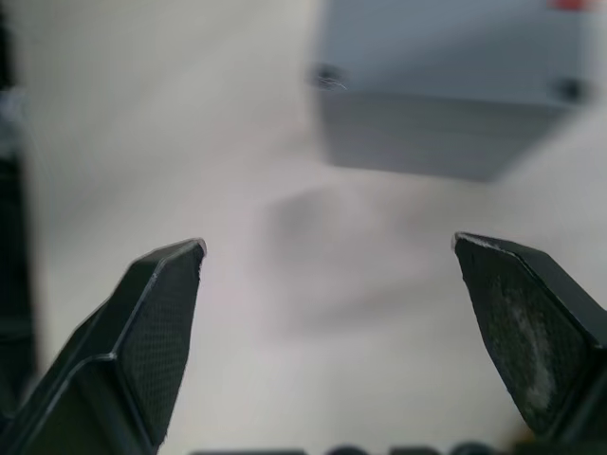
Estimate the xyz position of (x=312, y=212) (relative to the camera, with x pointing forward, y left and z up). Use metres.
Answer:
(0.158, -0.004, 0.005)

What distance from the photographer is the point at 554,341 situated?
0.211 feet

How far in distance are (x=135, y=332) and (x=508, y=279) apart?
7.3 centimetres

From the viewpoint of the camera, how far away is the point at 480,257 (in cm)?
8.9

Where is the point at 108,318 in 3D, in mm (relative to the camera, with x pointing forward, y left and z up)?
(63, 33, -16)

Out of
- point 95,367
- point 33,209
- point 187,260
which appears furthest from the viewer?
point 33,209

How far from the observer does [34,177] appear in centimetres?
20.4

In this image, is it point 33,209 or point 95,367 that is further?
point 33,209

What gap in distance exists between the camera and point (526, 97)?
0.322 ft

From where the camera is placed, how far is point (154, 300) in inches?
2.72

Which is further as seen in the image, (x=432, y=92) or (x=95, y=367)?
(x=432, y=92)

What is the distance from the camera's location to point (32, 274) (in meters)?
0.189

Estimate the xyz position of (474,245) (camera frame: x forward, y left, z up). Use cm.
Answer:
(9.2, -4.3, -0.5)

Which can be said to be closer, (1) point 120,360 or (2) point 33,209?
(1) point 120,360

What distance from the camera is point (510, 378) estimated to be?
0.076 meters

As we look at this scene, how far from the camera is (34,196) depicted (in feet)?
0.659

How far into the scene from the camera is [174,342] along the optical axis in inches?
3.08

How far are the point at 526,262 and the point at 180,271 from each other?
0.241 ft

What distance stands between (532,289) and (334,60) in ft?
0.267

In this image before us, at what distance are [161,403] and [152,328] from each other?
0.016 meters

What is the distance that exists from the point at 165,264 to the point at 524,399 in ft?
0.252

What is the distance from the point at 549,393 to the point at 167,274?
0.249 feet

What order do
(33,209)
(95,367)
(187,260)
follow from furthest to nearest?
(33,209) → (187,260) → (95,367)
